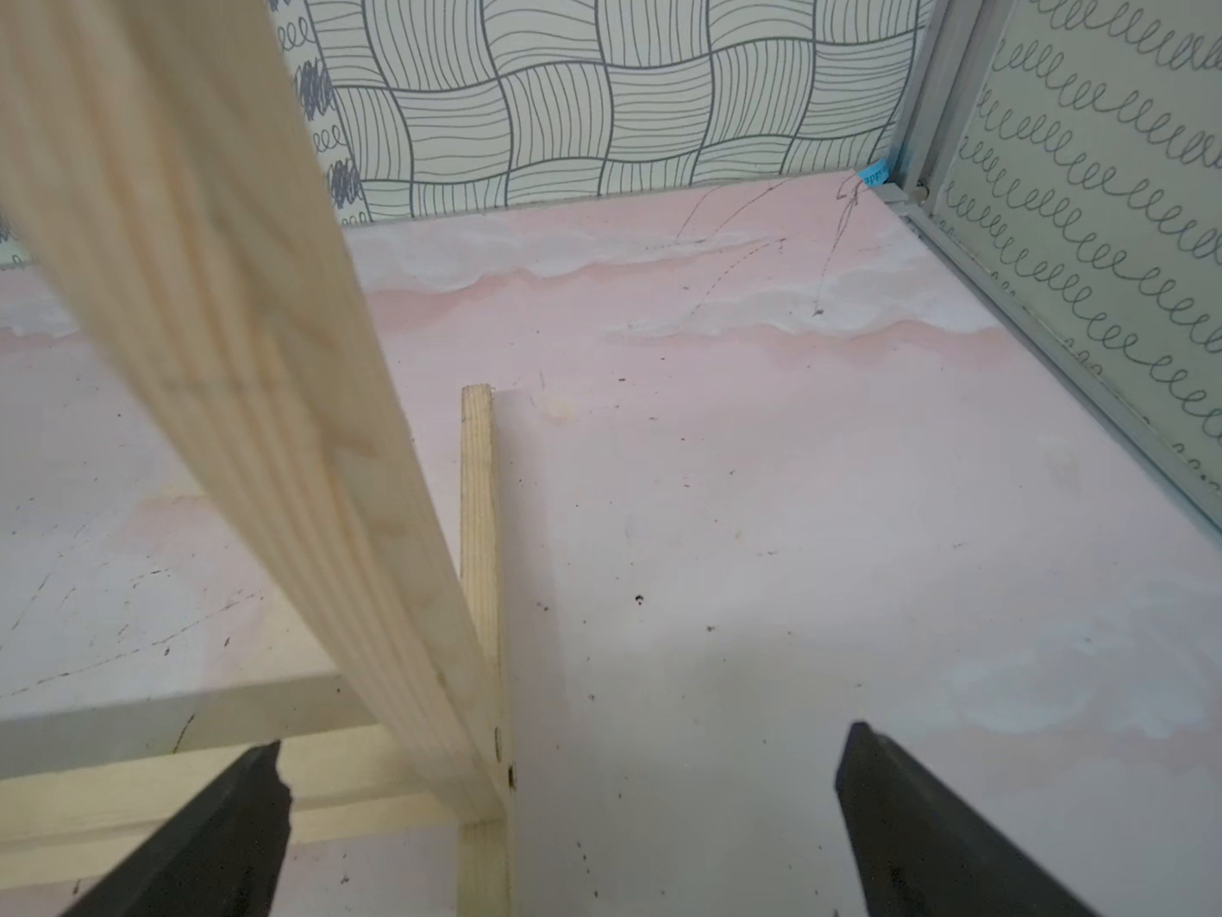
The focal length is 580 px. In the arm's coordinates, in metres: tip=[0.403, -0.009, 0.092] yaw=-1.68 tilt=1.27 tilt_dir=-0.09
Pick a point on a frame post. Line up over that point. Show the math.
Frame post: pixel (142, 248)
Where the gripper would land: (577, 882)
Error right in the image ~ -0.023 m
Error up in the image ~ 0.002 m
Image right, in the arm's axes = (cos(yaw), sin(yaw)) = (cos(-1.68), sin(-1.68)) = (-0.109, -0.994)
Image up, in the arm's axes = (-sin(yaw), cos(yaw)) = (0.994, -0.109)
Move = error right * image right + error up * image up = -0.023 * (-0.109, -0.994) + 0.002 * (0.994, -0.109) = (0.004, 0.023) m
Target = tip + move = (0.403, -0.009) + (0.004, 0.023) = (0.407, 0.014) m
Length of the move = sqrt(0.004**2 + 0.023**2) = 0.023 m
Lined up before moving (within 0.02 m)? 0.023 >= 0.02, so no
